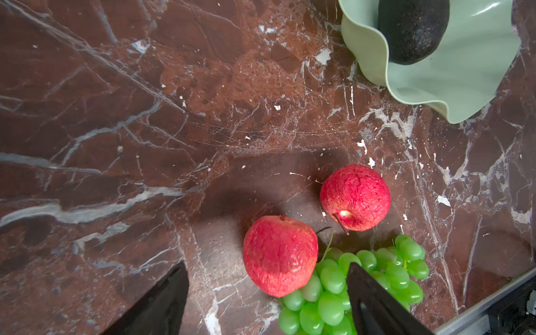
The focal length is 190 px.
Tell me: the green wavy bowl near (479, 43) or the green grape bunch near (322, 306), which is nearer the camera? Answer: The green grape bunch
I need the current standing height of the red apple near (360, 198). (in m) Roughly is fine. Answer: ~0.06 metres
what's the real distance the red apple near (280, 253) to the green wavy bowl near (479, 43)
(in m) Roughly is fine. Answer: ~0.31 metres
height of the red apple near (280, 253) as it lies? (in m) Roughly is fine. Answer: ~0.06 metres
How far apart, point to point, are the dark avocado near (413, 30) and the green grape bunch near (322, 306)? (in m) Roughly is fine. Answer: ~0.25 metres
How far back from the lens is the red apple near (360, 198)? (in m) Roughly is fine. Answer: ~0.15 metres
